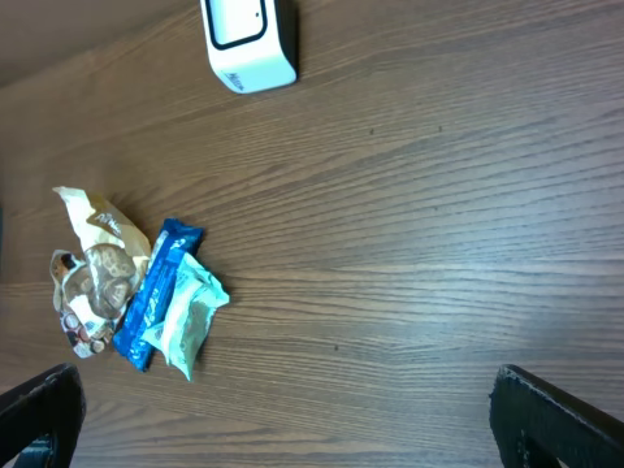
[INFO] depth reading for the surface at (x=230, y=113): 20 in
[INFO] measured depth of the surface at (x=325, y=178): 18 in
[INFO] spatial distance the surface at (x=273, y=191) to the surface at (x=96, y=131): 13 in
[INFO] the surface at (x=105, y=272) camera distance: 20 in
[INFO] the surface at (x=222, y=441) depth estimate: 18 in
